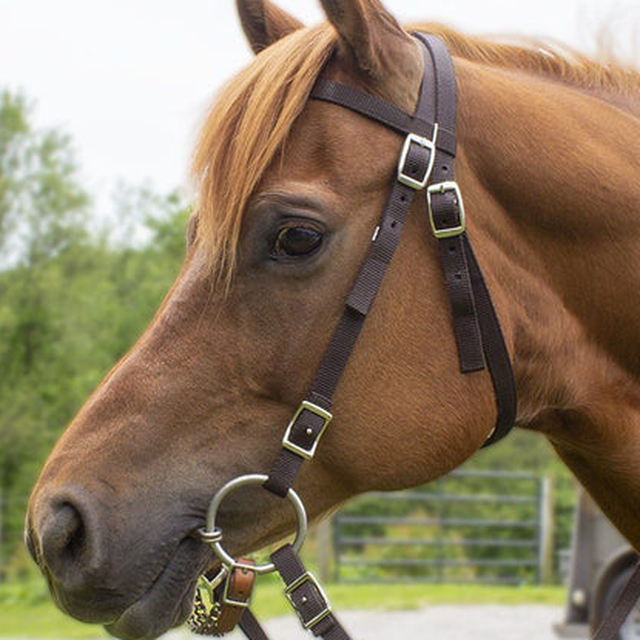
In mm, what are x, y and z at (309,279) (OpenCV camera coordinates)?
(-21, -79, 2135)

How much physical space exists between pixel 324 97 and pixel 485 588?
16.2 metres

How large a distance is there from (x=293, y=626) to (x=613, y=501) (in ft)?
39.4

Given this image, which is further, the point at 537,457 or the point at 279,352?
the point at 537,457

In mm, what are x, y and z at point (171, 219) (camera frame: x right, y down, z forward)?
(-4540, -3081, 33496)

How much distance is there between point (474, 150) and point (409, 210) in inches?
8.8

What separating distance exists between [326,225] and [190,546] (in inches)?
26.9

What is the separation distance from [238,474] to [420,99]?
850mm

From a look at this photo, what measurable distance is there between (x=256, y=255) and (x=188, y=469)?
438 mm

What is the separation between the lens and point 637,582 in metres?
2.76

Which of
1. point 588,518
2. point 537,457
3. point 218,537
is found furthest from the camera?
point 537,457

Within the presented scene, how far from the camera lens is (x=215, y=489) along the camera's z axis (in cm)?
211

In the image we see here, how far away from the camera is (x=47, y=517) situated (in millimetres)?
2028

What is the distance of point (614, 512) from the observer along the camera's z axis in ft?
7.73

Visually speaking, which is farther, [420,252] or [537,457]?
[537,457]

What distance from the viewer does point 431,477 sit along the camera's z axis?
7.33 feet

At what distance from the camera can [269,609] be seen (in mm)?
14352

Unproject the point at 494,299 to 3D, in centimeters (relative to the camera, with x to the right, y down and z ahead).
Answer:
(36, -4, 221)

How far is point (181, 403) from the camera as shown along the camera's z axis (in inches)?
83.2

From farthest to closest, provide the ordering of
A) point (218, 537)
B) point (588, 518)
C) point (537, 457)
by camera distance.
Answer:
point (537, 457) → point (588, 518) → point (218, 537)

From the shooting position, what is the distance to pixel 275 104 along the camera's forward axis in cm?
219

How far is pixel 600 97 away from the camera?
2.47 metres
